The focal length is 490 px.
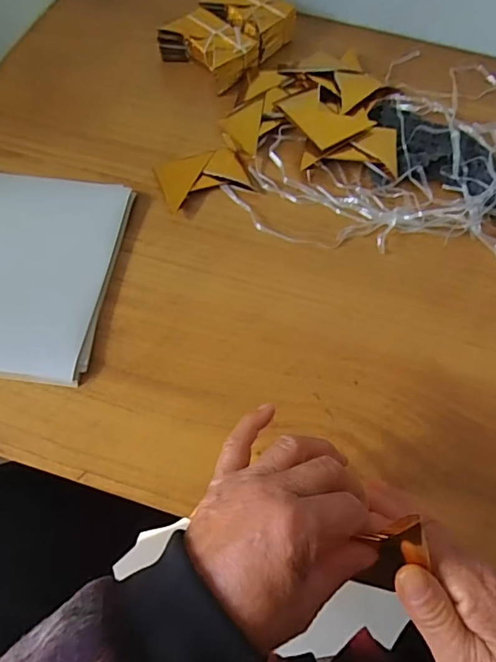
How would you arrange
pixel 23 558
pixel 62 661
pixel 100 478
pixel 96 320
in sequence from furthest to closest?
pixel 23 558
pixel 96 320
pixel 100 478
pixel 62 661

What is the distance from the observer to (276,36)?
0.613 m

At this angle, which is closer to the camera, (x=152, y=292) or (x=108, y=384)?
(x=108, y=384)

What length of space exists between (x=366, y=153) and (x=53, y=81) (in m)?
0.382

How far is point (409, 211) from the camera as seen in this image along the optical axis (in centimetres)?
49.9

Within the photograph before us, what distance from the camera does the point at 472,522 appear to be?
37.2cm

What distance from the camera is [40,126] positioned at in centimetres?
56.0

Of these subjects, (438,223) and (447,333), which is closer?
(447,333)

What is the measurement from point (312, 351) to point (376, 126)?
11.34 inches

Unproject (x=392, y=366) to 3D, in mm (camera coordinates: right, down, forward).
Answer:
(128, 31, 435)

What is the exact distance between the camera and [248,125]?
21.79 inches

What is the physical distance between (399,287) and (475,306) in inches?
2.91

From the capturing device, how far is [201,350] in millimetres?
440

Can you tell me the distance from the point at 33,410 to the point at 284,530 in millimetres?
271

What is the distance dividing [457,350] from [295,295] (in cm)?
15.5

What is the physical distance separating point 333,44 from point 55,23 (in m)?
0.363

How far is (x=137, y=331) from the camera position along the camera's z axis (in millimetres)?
447

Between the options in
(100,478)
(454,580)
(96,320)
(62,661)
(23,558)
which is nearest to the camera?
(62,661)

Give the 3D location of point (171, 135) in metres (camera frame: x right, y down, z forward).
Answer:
(-0.089, -0.227, 0.569)

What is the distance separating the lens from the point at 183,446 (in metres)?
0.401

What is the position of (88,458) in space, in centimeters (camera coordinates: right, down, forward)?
(-12.8, 10.2, 39.3)

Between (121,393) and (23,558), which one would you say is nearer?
(121,393)

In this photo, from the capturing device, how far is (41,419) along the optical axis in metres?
0.406
